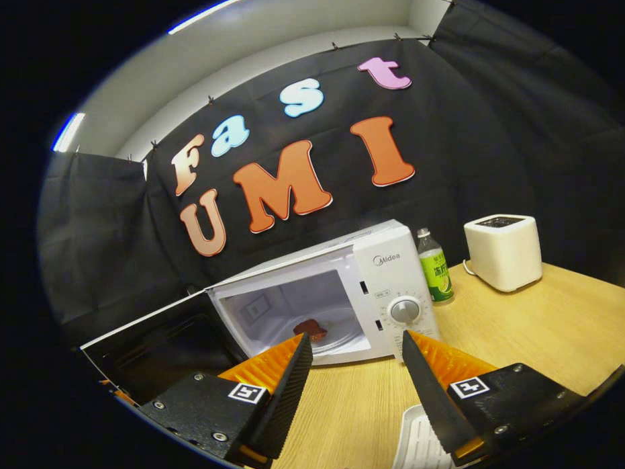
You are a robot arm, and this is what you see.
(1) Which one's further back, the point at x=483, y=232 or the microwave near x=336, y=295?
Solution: microwave near x=336, y=295
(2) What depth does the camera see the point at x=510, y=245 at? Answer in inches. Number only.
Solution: 11
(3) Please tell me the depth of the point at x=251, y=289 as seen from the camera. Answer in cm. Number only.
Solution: 36
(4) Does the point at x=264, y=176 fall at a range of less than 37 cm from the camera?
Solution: no
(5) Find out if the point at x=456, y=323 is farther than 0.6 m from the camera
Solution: no
